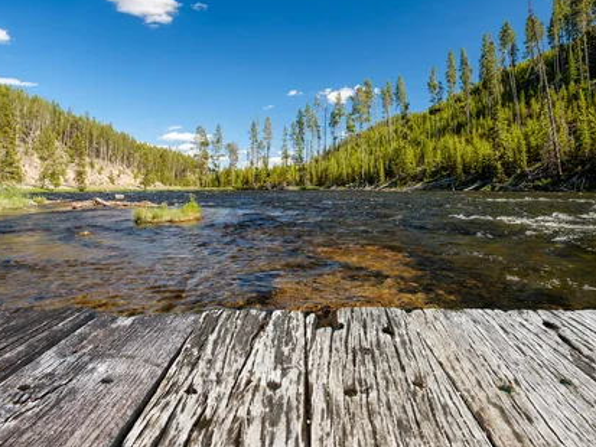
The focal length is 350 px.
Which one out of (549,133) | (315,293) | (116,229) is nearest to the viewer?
(315,293)

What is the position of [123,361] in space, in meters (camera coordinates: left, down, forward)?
(0.84, 0.67, 1.85)

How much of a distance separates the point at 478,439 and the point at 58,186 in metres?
95.3

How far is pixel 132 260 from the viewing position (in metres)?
9.76

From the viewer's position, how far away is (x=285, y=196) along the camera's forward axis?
1723 inches

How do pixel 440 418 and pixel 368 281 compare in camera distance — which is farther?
pixel 368 281

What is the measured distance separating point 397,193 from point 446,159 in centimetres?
1538

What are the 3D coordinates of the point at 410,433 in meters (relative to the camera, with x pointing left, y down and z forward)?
(-0.40, 0.73, 1.26)

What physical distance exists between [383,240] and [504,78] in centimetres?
8370

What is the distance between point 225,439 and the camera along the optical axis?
1259 mm

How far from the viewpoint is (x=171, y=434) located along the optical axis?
1.29 m

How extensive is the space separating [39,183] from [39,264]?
8703cm

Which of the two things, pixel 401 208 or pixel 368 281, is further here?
pixel 401 208

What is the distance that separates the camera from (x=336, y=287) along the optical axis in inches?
266

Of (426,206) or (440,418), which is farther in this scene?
(426,206)

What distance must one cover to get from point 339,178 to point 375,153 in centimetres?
932

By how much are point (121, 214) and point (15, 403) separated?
2430cm

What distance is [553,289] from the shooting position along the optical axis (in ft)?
20.0

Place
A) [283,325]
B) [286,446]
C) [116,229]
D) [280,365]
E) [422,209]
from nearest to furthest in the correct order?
[286,446]
[280,365]
[283,325]
[116,229]
[422,209]

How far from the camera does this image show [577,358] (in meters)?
1.72

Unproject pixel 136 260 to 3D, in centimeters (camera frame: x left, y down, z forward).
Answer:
(423, 92, 976)

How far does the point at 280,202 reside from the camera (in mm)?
32678

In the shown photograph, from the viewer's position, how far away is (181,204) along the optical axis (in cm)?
2952
